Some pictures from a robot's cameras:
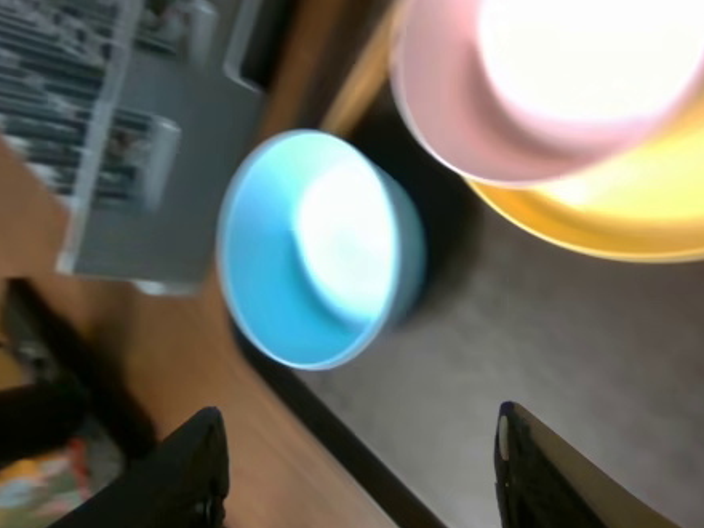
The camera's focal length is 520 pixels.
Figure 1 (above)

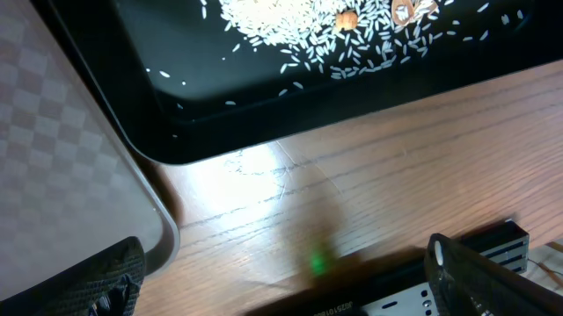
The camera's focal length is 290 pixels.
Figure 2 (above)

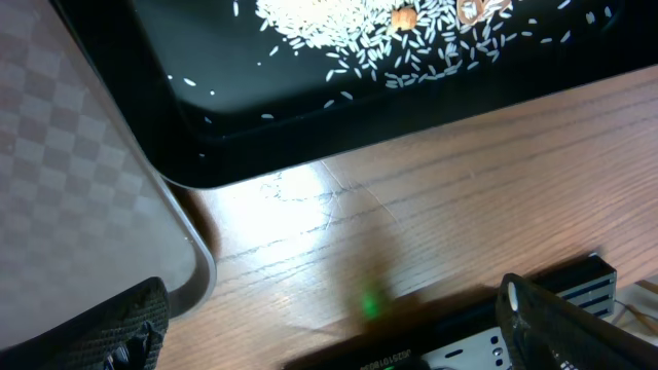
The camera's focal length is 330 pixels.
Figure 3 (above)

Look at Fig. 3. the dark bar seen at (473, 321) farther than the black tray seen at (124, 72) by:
14.0 cm
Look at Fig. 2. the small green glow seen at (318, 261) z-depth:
27.6 cm
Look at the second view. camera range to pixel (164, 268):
22.8 cm
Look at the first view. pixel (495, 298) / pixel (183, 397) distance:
26.6 cm
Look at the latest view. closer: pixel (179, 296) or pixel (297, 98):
pixel (297, 98)
